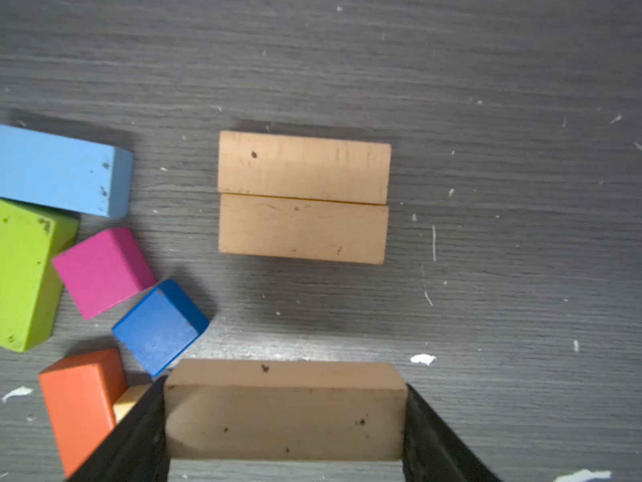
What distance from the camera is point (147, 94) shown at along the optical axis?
0.399ft

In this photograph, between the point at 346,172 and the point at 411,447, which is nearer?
the point at 411,447

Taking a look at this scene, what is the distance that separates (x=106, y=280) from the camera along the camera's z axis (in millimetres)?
115

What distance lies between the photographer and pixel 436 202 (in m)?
0.136

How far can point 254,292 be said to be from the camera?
0.437 ft

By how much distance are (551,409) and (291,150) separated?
18.2cm

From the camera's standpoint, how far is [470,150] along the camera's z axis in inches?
5.30

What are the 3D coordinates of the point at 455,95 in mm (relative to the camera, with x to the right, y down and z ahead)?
(62, -63, 131)

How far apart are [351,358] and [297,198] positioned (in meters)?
0.081

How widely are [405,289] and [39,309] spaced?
0.577 feet

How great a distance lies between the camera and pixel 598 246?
0.471ft

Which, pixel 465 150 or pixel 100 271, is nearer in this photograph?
pixel 100 271

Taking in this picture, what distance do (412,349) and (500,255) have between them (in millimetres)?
62

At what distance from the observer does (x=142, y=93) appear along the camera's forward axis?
12.1 centimetres

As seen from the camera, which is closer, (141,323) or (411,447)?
(411,447)

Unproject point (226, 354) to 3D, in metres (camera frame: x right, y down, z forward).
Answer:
(-0.049, 0.055, 0.136)

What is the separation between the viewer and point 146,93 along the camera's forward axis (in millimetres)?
122

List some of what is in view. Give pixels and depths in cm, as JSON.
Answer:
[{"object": "plain tan bar", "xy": [285, 411], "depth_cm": 8.0}, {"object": "light blue bar", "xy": [46, 167], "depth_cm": 10.9}, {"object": "magenta cube", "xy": [102, 271], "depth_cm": 11.4}, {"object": "lime green bar", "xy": [15, 273], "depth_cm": 11.2}, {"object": "dark blue cube", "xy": [158, 325], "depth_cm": 11.8}, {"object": "orange bar", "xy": [81, 403], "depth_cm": 11.8}]
